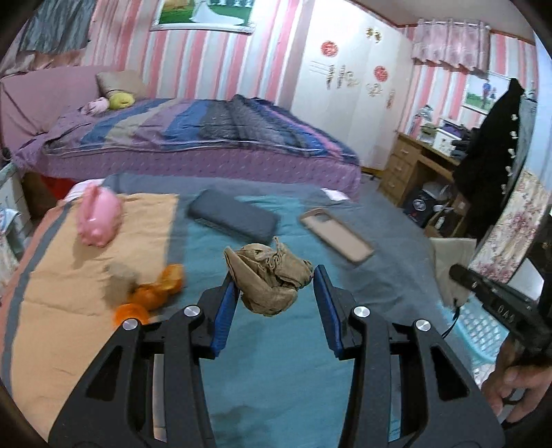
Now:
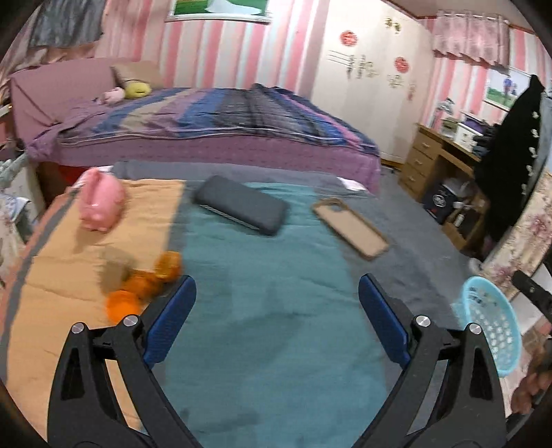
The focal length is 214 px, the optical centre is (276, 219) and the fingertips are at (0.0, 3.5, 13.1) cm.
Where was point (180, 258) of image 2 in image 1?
[183, 271]
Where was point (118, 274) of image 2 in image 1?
[124, 287]
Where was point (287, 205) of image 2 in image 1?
[278, 217]
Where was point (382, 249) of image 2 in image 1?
[368, 254]
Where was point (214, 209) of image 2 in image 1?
[209, 222]
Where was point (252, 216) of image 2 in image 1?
[246, 228]
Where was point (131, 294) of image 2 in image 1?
[139, 307]
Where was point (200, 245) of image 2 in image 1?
[199, 257]
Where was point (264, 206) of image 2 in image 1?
[256, 219]
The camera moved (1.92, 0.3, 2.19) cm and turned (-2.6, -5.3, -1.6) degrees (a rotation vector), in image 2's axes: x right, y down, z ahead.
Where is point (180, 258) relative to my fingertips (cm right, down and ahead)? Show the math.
Same point in image 1: (183, 271)
Lens distortion: small
Corrected for the turn = (183, 271) rotated by (2.6, 5.3, 1.6) degrees = (205, 257)
Shift in x = 205 - 180 = 25 px
Pixels from centre = 205 - 276 = -71 px
Depth = (focal length × move right - pixels from centre × move ahead) / shift = (214 × 1.92 - (-71) × 2.19) / 25 = (410.88 - (-155.49)) / 25 = 566.37 / 25 = 22.7 cm
Right of the camera ≈ -11.0 cm
Down from the camera ≈ 4.6 cm
From the fingertips = (right, down, depth) - fingertips = (-11.0, 4.6, 22.7) - (0.0, 3.5, 13.1) = (-11.0, 1.1, 9.6) cm
Between the fingers? no
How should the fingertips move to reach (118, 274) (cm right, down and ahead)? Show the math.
Same point in image 1: (124, 287)
Lens distortion: too large to triangulate
Estimated depth ≈ 17.7 cm
Right of the camera ≈ -16.8 cm
Down from the camera ≈ 5.9 cm
From the fingertips = (right, down, depth) - fingertips = (-16.8, 5.9, 17.7) - (0.0, 3.5, 13.1) = (-16.8, 2.4, 4.6) cm
Between the fingers? no
